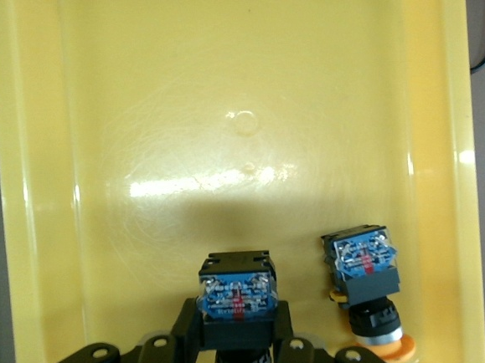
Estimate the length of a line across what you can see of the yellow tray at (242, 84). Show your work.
Physical size ≈ 26.4 cm
Edge pixels: (3, 200), (477, 200)
Size in pixels = 477 - 3 = 474 px
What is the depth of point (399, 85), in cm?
21.5
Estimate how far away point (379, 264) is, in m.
0.19
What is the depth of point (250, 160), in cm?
20.7
